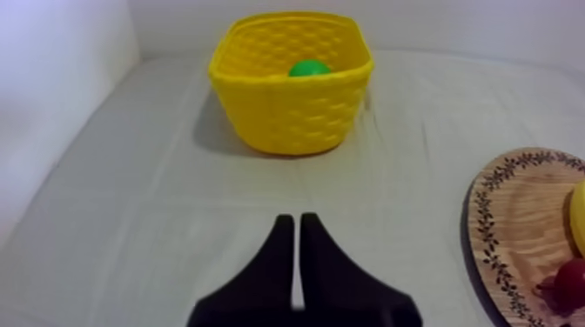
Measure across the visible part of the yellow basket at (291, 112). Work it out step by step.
Actual span ≈ 17.7 cm
Edges: (212, 83), (366, 83)
Span in the image = 366 - 212 = 154 px
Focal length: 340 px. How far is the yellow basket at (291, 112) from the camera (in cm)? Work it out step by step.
Distance = focal length × actual span / span in the image = 340 × 17.7 / 154 = 39.1 cm
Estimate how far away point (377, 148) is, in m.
0.442
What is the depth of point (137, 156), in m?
0.469
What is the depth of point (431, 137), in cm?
45.1
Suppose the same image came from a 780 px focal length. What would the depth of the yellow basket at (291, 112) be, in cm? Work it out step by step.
Distance = focal length × actual span / span in the image = 780 × 17.7 / 154 = 89.6 cm
